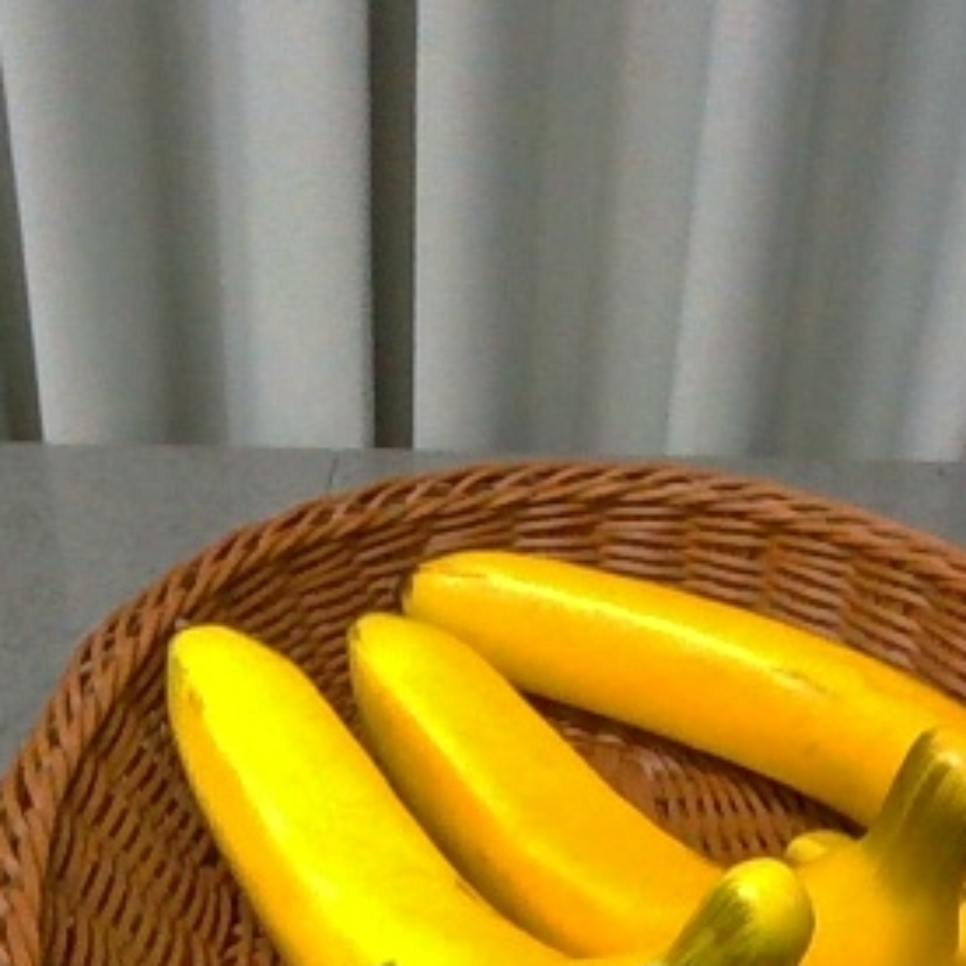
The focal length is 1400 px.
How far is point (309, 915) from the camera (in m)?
0.288
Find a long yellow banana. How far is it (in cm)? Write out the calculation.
Pixel: (775, 698)
Edges: (697, 748), (755, 613)
Size in pixels = √((755 − 697)² + (748 − 613)²) = 147 px
Physical size ≈ 3.9 cm
Distance from the camera = focal length × physical size ÷ size in pixels = 1400 × 3.9 ÷ 147 = 37.1 cm
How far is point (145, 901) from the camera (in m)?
0.305
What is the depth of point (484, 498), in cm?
42.2
